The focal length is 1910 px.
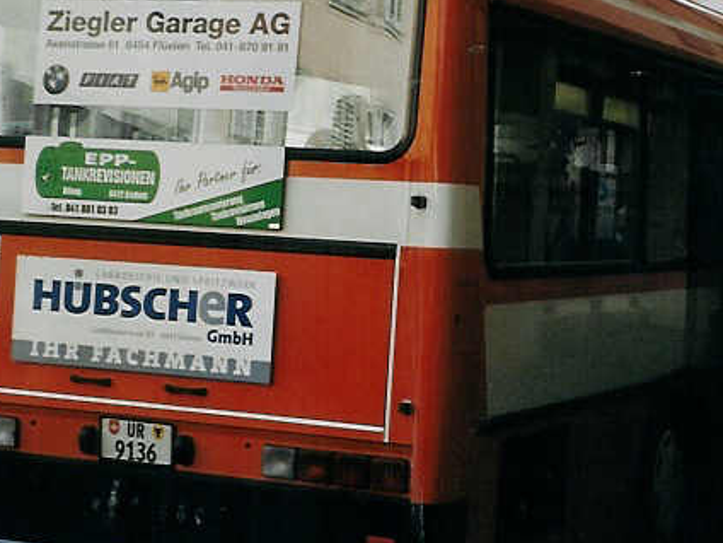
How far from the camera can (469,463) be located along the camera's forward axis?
6635 mm

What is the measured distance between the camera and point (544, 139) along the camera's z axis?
731 centimetres

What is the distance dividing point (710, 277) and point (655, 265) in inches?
41.0

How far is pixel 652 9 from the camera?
8.60 meters

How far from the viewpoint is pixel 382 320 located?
6.54 metres

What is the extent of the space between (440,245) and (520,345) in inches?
30.1

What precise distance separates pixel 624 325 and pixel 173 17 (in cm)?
254

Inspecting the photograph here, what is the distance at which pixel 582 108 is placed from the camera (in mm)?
7620

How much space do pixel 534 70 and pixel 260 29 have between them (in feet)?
3.60

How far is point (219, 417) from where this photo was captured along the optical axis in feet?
22.2

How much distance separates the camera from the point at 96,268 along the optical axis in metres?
7.00

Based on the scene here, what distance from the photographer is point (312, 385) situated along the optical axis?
664 centimetres

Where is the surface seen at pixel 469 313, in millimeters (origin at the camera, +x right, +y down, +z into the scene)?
(374, 144, 6600)

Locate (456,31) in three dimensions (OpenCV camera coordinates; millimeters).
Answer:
(328, -830, 6602)

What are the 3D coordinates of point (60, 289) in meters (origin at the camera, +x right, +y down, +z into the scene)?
(-1.11, 0.07, 7.06)

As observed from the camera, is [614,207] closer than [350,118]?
No

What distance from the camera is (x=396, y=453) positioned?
21.3ft

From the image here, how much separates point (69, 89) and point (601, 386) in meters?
2.56

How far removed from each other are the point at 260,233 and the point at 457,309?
0.77 metres

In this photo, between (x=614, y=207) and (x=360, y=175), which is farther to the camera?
(x=614, y=207)
